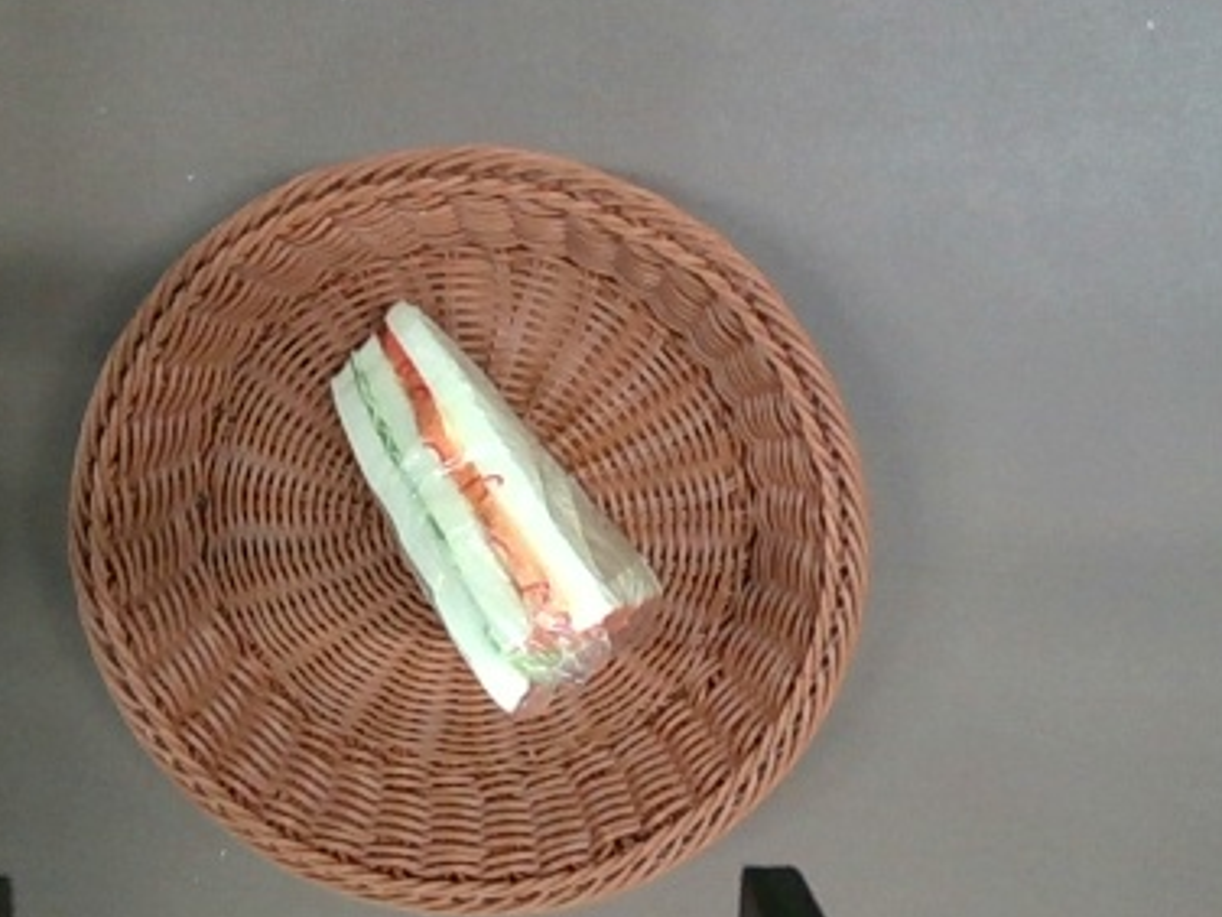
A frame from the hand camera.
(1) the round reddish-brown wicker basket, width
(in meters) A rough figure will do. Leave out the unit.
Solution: 0.29
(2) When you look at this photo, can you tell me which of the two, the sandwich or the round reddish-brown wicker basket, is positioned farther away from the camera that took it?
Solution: round reddish-brown wicker basket
